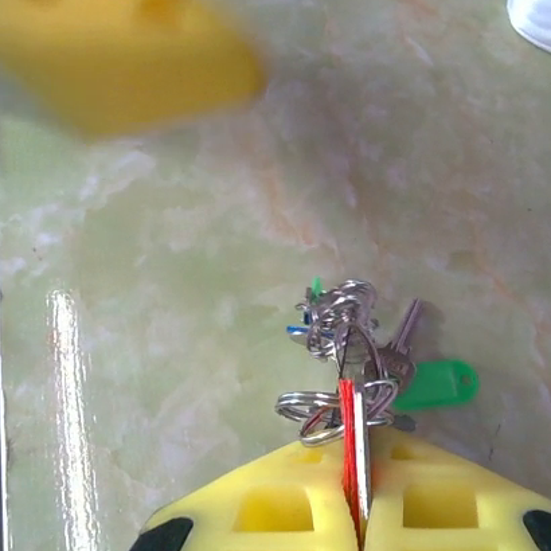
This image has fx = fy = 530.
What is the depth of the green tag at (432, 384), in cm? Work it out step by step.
True size ~ 3.8 cm
Edges: (406, 388), (477, 378)
Size in the image = sqrt((477 - 406)**2 + (388 - 378)**2) = 72 px
Depth = focal length * true size / size in the image = 530 * 3.8 / 72 = 28.0 cm
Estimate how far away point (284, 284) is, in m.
0.279
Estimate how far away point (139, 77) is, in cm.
6.9
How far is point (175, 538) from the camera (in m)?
0.060
